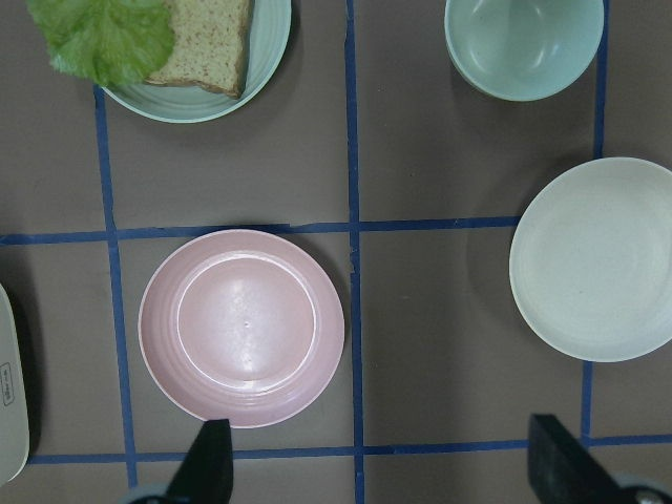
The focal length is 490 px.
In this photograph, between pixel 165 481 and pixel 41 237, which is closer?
pixel 41 237

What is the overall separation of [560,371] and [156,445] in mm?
435

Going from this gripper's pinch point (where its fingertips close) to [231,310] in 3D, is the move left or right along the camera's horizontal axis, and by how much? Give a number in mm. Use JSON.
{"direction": "left", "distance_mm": 124}

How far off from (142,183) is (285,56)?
0.187m

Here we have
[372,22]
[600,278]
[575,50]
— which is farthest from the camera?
[600,278]

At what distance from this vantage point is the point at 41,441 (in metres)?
0.515

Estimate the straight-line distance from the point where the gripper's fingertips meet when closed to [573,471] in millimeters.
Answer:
62

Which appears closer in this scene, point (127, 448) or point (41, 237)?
point (41, 237)

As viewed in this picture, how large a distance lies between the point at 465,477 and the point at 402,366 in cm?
14.3

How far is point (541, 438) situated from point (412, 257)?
14.10 inches

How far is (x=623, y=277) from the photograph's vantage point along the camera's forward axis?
0.491 meters

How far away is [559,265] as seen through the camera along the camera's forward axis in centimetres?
48.8

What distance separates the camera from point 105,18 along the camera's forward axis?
411 mm

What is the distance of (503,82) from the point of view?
0.454 meters

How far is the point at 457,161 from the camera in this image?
0.480 metres

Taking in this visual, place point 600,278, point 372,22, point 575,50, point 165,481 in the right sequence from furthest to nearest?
point 165,481 > point 600,278 > point 372,22 > point 575,50

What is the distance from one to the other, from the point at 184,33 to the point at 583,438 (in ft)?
1.865

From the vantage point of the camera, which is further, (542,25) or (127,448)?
(127,448)

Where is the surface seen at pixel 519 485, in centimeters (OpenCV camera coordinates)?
(19.4, 25.5, 52.7)

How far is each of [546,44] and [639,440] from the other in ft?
1.393

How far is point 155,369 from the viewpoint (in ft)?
1.624

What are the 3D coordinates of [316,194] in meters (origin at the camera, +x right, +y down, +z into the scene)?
(-0.024, -0.056, 0.483)

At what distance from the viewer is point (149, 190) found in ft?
1.577

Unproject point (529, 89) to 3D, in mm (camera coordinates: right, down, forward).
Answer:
(172, -147, 441)

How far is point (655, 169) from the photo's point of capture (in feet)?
1.502

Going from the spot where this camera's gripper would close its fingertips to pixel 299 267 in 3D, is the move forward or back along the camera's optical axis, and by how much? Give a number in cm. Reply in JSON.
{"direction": "forward", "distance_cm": 32.9}

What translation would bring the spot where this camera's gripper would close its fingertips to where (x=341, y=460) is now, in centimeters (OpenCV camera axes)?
(-1.1, 16.7, 36.2)
